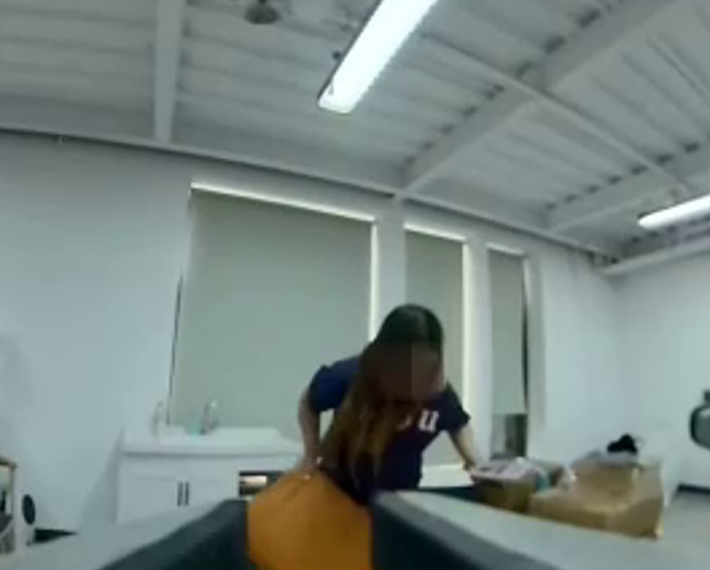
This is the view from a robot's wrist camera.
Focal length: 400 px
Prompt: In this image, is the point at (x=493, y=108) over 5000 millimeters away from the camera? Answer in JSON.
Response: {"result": false}

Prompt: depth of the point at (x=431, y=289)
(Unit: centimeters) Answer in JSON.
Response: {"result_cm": 367.7}

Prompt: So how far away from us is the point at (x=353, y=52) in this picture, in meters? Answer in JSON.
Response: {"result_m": 1.649}

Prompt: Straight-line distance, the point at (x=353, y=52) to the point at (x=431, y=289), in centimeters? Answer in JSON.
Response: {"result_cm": 238.2}

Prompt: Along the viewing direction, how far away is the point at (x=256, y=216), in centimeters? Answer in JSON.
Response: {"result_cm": 300.6}

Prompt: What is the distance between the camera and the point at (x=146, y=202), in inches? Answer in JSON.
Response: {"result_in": 101.2}

